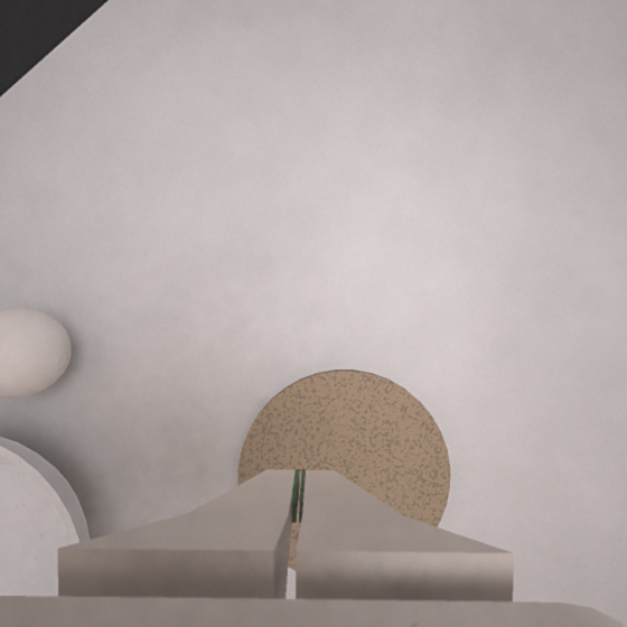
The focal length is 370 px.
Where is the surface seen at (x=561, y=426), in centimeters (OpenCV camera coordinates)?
(12.0, 5.5, 18.1)

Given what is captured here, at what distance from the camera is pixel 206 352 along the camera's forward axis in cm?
17.8

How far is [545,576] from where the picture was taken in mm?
182

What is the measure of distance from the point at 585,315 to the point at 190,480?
206 millimetres

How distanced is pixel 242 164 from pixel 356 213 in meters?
0.06

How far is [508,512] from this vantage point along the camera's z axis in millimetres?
182

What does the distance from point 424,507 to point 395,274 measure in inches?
4.38

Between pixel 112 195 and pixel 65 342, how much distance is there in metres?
0.07

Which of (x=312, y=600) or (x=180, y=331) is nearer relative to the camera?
(x=312, y=600)

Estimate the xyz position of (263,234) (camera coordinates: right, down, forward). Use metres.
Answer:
(-0.024, -0.038, 0.178)

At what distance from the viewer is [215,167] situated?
0.18 metres

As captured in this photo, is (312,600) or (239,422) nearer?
(312,600)

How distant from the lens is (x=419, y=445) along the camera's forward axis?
176mm

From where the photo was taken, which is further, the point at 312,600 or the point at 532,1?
the point at 532,1

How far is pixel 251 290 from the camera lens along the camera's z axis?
178 millimetres

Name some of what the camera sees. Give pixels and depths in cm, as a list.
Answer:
- coaster (354, 441): 17.6 cm

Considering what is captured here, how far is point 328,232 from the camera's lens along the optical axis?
178 mm

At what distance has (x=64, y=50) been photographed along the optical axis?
175 millimetres
